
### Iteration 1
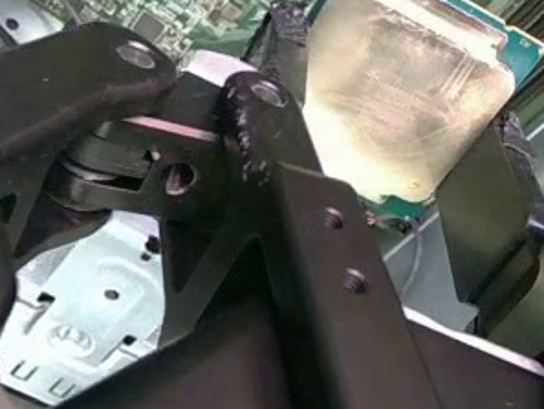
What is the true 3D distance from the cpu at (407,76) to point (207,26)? Approximately 19.0 centimeters.
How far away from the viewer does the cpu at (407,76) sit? That's 14.0 centimeters.
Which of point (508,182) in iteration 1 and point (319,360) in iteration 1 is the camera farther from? The farther one is point (508,182) in iteration 1.

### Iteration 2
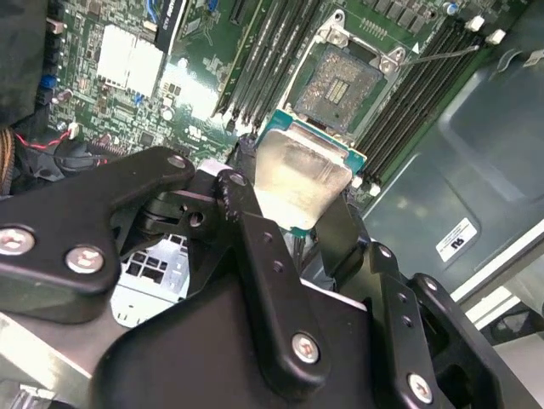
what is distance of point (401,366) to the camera About 6.9 centimeters from the camera.

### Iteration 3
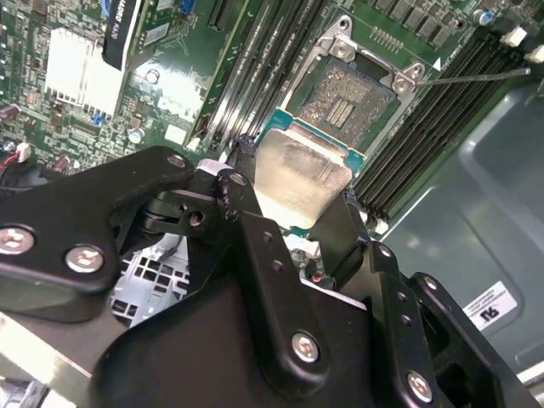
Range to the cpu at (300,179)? Estimated at 14.6 centimeters.
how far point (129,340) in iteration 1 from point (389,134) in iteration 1 It's about 21.3 centimeters.
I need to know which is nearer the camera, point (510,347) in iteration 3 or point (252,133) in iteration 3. Point (510,347) in iteration 3, by the look of it.

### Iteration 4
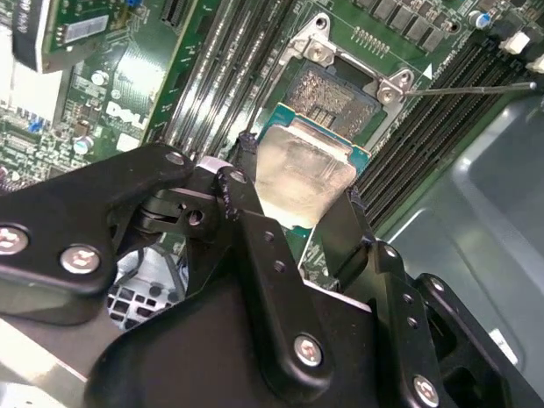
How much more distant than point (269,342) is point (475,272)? Around 11.8 centimeters deeper.
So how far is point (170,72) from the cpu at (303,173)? My estimate is 7.9 centimeters.
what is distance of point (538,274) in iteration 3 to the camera Estimated at 16.2 centimeters.
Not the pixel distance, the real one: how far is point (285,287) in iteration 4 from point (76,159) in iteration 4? About 20.1 centimeters.
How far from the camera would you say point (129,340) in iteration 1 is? It's roughly 32.7 centimeters from the lens.
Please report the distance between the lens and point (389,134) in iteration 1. 14.6 centimeters, roughly.
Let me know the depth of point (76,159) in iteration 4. That's 22.1 centimeters.
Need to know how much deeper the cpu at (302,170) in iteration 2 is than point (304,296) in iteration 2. 6.9 centimeters farther.
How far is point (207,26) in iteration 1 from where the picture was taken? It's about 31.4 centimeters away.
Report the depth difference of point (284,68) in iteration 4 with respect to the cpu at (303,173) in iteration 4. Point (284,68) in iteration 4 sits 4.3 centimeters further back.
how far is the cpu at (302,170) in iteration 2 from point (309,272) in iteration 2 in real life approx 28.4 centimeters
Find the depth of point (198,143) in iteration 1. I'd estimate 10.9 centimeters.
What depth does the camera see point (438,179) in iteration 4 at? It's about 22.8 centimeters away.
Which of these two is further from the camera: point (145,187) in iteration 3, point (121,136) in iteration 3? The farther one is point (121,136) in iteration 3.
